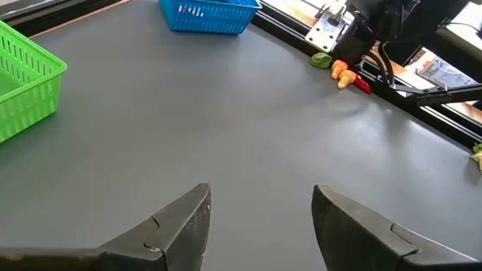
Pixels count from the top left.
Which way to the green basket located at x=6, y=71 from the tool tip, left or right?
left
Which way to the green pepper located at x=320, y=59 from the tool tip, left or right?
right
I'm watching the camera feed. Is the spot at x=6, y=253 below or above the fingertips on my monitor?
below
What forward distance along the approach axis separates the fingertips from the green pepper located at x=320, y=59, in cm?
41.4 cm
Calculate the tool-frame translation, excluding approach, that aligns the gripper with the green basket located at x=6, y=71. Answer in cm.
23.6 cm left, then 3.5 cm up
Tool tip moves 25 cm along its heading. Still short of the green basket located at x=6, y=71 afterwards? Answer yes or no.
no
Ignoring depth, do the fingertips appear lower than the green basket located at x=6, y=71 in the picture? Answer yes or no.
yes
